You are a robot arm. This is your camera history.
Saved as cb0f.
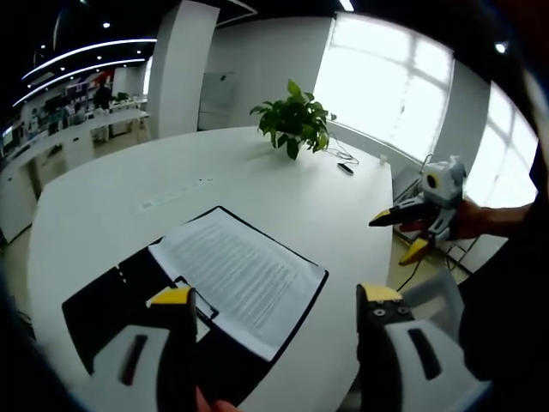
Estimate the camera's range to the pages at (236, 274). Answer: 30.2 centimetres
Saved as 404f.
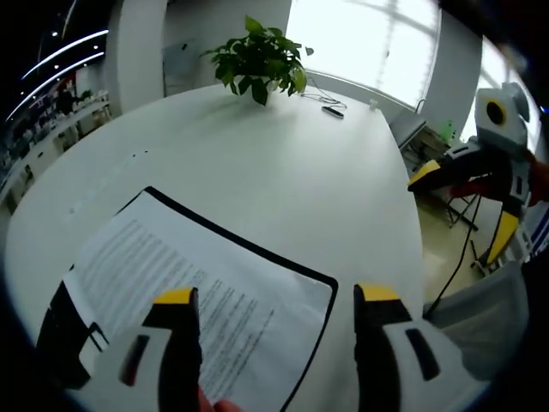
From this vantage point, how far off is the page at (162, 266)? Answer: 16.1 centimetres
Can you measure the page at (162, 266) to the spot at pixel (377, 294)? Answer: 19.9 centimetres
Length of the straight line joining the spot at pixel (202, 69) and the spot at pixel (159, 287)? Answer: 304.8 centimetres
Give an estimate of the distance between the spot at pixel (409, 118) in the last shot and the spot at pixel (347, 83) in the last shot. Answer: 137.6 centimetres
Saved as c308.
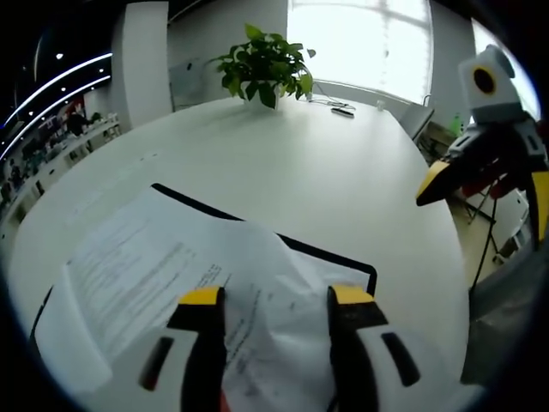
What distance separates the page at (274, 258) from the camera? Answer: 14.2 centimetres
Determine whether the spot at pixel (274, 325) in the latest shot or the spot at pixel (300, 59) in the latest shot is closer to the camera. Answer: The spot at pixel (274, 325) in the latest shot
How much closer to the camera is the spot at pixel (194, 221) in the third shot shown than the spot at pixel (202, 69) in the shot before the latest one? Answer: 184.4 centimetres
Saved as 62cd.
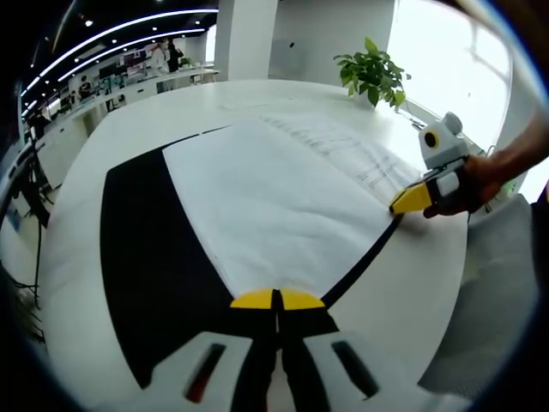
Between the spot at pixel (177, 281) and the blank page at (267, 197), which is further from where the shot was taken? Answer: The blank page at (267, 197)
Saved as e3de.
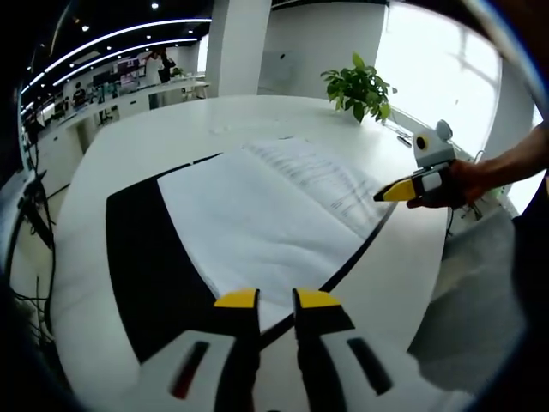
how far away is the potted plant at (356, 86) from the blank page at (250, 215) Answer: 85.1 centimetres
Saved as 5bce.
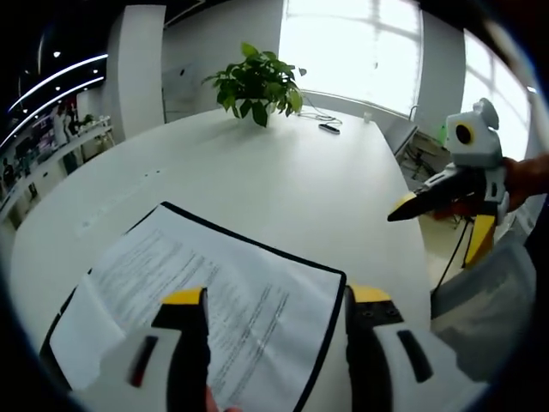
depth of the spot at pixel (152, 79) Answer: 165.2 centimetres
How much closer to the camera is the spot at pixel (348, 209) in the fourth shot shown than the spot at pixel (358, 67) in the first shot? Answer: 147.4 centimetres
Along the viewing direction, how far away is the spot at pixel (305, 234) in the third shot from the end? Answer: 15.7 centimetres
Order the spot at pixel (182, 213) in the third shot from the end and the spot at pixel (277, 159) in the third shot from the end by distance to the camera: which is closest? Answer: The spot at pixel (182, 213) in the third shot from the end
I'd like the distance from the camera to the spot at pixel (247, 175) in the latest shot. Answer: 37.6 centimetres
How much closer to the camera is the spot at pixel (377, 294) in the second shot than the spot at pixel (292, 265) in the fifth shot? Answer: 10.7 centimetres
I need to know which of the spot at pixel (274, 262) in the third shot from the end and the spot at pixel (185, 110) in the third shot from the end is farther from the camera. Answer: The spot at pixel (185, 110) in the third shot from the end
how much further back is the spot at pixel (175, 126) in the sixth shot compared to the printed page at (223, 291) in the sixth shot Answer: 59.6 centimetres
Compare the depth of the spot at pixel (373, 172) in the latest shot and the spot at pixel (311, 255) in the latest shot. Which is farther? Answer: The spot at pixel (373, 172) in the latest shot
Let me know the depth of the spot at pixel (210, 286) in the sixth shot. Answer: 17.2 centimetres
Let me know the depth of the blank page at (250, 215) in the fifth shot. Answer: 23.5 centimetres
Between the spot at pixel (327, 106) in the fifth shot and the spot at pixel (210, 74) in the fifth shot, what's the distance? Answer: 229.0 centimetres
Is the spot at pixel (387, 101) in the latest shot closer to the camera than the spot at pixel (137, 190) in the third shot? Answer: No
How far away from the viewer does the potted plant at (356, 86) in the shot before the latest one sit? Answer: 67.2 centimetres
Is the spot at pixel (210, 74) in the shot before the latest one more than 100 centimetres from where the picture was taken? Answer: Yes
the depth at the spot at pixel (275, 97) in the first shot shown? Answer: 236.5 centimetres
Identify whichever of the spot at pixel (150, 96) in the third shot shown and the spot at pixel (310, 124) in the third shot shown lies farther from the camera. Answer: The spot at pixel (150, 96) in the third shot shown
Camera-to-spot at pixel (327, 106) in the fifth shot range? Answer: 110.1 centimetres
